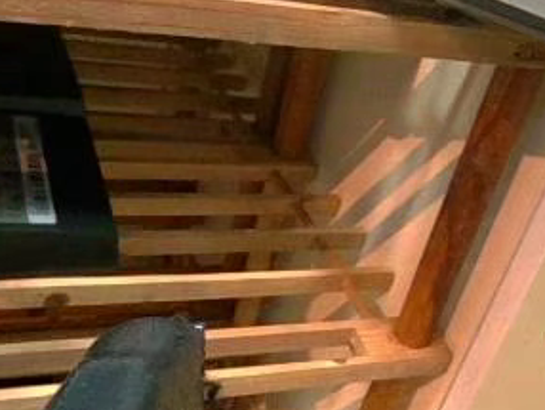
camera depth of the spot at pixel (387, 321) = 470 millimetres
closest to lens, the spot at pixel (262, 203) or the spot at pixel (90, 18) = the spot at pixel (90, 18)
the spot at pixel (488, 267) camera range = 415 millimetres
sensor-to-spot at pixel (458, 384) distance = 451 millimetres
